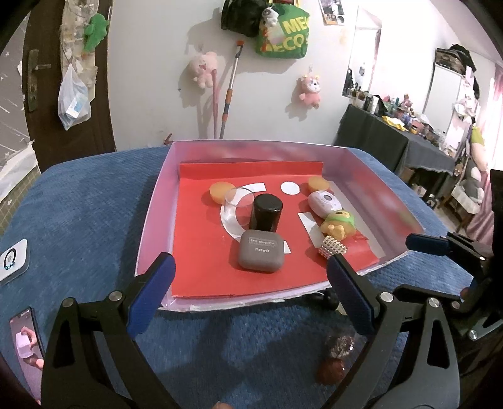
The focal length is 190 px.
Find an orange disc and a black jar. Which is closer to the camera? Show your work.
Orange disc: pixel (219, 193), depth ≈ 26.3 cm
Black jar: pixel (266, 215), depth ≈ 21.5 cm
Comparison: 21.5 < 26.3
Closer to the camera: black jar
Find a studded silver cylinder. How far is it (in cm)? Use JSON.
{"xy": [334, 247], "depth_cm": 20.3}
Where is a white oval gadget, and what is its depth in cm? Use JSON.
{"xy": [323, 204], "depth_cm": 26.0}
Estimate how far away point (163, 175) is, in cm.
21.2
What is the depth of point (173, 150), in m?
0.262
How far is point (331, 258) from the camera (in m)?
0.102
